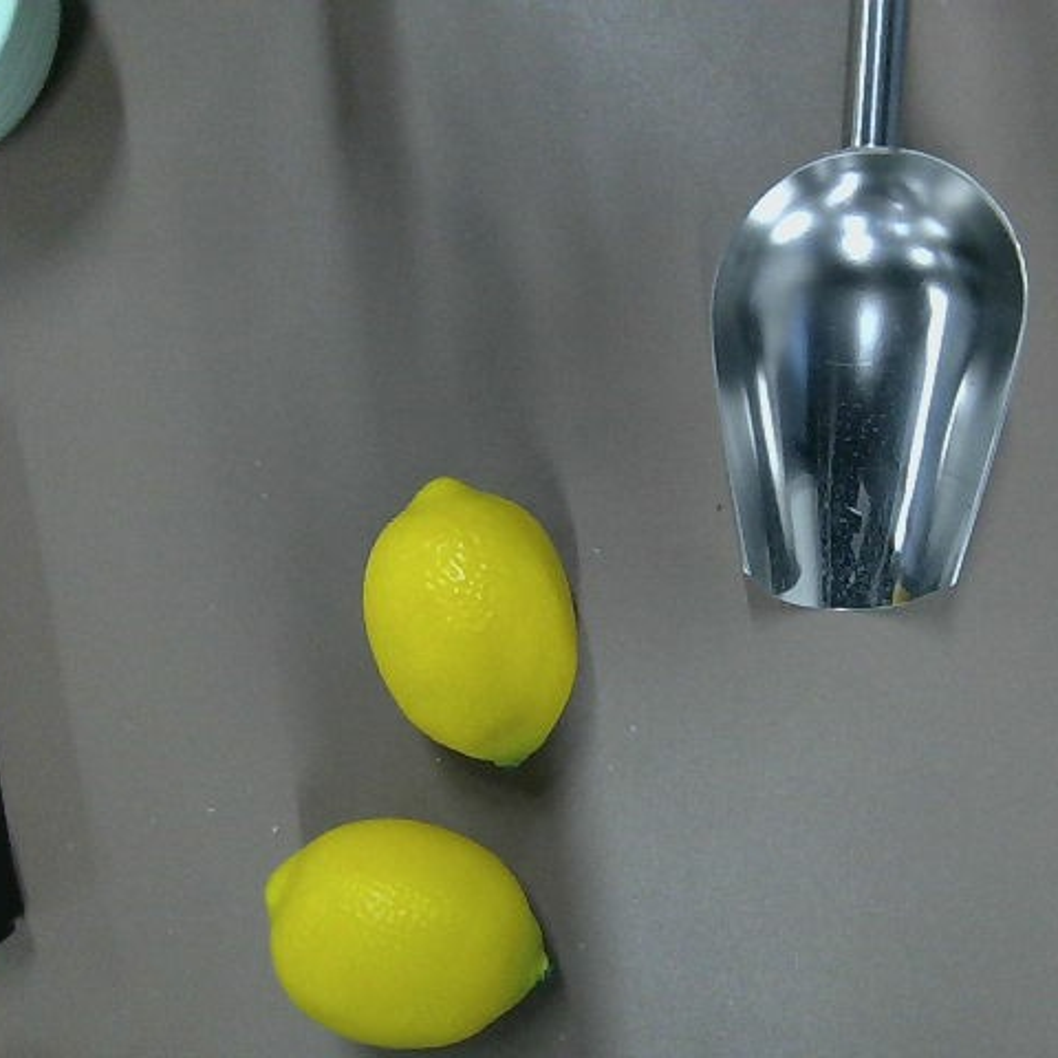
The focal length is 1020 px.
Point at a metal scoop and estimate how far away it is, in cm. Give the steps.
Location: (869, 285)
Opposite edges: (713, 304), (1023, 304)
Size in pixels = 1023 - 713 = 310 px
True size ≈ 9.6 cm
Depth = focal length * true size / size in pixels = 1020 * 9.6 / 310 = 31.6 cm
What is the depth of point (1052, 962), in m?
0.350
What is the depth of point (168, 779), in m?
0.368
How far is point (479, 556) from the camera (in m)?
0.305
